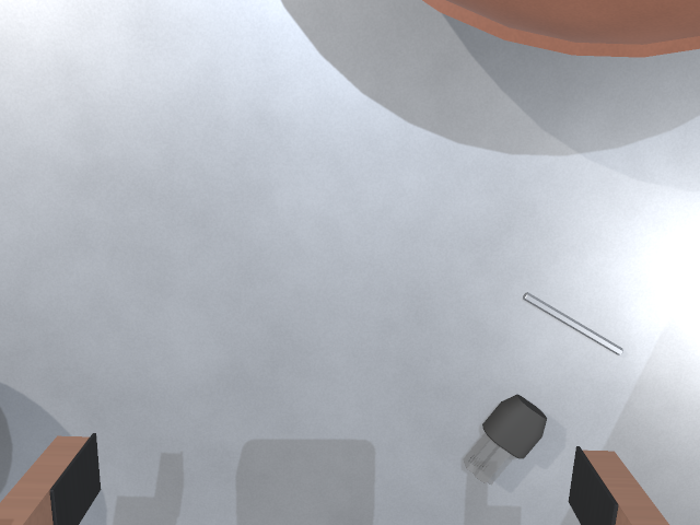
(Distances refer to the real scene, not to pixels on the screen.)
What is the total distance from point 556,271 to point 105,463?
181 millimetres

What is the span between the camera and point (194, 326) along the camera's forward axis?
0.222m

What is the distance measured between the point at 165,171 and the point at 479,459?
0.151 meters

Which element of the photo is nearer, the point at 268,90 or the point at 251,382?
the point at 268,90

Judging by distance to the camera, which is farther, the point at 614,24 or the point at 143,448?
the point at 143,448

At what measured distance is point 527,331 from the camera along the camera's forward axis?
22.4 cm

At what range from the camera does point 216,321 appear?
0.221 meters

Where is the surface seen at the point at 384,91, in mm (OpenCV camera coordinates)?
(11, -57, 204)

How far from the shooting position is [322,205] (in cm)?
21.3

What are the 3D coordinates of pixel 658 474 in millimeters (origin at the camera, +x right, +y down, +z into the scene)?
(119, 82, 238)

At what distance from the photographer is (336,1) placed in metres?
0.198

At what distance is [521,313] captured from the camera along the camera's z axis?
8.76 inches

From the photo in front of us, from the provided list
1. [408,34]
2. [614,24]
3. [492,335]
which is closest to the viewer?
[614,24]

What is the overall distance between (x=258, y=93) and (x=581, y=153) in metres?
0.111

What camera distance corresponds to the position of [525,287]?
0.723 ft

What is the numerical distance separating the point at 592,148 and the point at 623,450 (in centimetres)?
11.5

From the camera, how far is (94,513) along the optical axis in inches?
9.36
